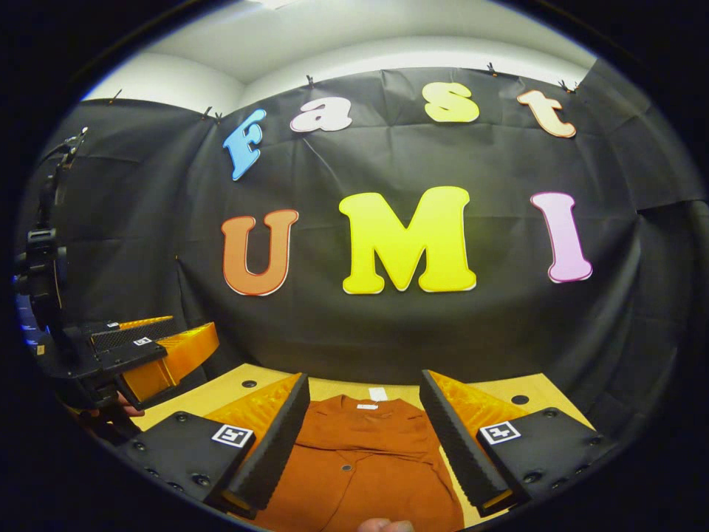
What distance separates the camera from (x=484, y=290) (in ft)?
1.840

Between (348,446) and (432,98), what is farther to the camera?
(432,98)

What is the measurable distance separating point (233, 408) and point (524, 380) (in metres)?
0.809

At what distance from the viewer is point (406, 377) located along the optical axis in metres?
0.648

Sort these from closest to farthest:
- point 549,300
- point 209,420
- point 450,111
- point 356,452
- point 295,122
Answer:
point 209,420 → point 356,452 → point 549,300 → point 450,111 → point 295,122

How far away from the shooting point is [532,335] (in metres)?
0.528

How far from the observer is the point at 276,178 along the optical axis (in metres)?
0.723

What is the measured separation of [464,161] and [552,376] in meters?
0.858

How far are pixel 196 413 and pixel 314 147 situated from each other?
102.0cm

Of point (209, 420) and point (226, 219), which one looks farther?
point (226, 219)

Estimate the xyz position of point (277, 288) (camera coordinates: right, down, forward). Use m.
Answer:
(-0.243, 0.079, 0.718)

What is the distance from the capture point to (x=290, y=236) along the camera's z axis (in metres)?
0.711

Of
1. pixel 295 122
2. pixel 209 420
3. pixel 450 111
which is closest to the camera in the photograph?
pixel 209 420

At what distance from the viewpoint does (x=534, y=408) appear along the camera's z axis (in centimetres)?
37.1

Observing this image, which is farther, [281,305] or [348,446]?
[281,305]

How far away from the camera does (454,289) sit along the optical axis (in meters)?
0.583

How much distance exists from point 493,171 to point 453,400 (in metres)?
0.725

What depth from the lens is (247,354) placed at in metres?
0.806

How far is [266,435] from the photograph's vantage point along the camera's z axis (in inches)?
2.77

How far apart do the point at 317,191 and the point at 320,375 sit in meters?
0.687

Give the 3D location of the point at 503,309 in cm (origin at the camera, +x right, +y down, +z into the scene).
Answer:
(40.3, 13.1, 54.6)

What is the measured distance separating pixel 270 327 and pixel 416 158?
761 mm

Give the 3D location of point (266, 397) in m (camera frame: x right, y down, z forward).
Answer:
(-0.050, 0.083, 0.109)
